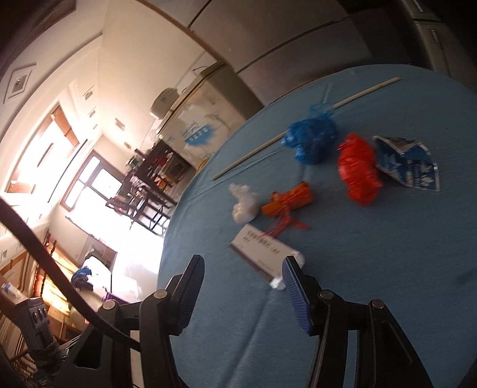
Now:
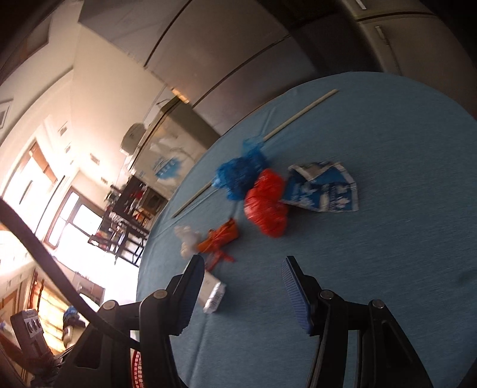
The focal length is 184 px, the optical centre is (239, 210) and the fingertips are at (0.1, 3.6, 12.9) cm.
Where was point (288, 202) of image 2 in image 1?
[383, 169]
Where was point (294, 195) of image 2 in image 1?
[386, 164]
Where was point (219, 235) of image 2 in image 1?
[294, 196]
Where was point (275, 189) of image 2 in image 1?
[369, 154]
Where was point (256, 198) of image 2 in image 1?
[355, 158]
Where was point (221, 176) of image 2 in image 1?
[295, 134]
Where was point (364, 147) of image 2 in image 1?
[438, 135]
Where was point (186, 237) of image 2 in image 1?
[244, 197]
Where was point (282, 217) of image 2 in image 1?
[380, 183]
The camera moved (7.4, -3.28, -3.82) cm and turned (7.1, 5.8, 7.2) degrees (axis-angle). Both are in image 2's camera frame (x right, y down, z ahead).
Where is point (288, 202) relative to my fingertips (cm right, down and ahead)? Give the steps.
Match in image 1: (383, 169)
Lens distortion: too large to triangulate
Depth ≈ 21.8 cm
Right of the camera = (x - centre x) × depth / focal length = (288 - 239) × 21.8 / 184 = 5.8 cm
Down from the camera = (y - centre y) × depth / focal length = (202 - 210) × 21.8 / 184 = -0.9 cm
From the fingertips = (right, down, depth) - fingertips = (5.8, -0.9, 21.8) - (0.1, 3.6, 12.9) = (5.7, -4.5, 8.9) cm
Between the fingers? no
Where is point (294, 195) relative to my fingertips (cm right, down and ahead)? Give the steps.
Match in image 1: (386, 164)
Lens distortion: too large to triangulate
Depth ≈ 21.7 cm
Right of the camera ≈ 6.7 cm
Down from the camera ≈ -1.8 cm
From the fingertips = (right, down, depth) - fingertips = (6.7, -1.8, 21.7) - (0.1, 3.6, 12.9) = (6.6, -5.4, 8.8) cm
Between the fingers? no
